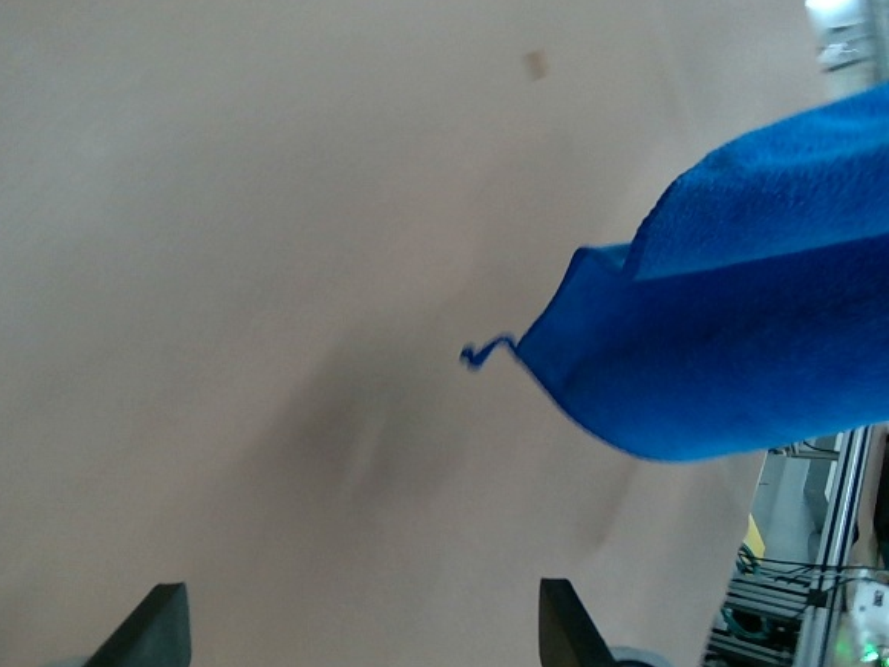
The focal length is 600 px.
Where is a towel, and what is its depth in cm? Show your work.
Pixel: (724, 332)
Edges: (667, 189), (729, 451)
Apparent size = √((729 − 667)² + (451 − 189)²) = 269 px
True size ≈ 11.2 cm
Distance = focal length × true size ÷ apparent size = 600 × 11.2 ÷ 269 = 25.0 cm
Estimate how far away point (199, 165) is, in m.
0.321
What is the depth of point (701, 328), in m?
0.237
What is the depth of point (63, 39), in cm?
27.7
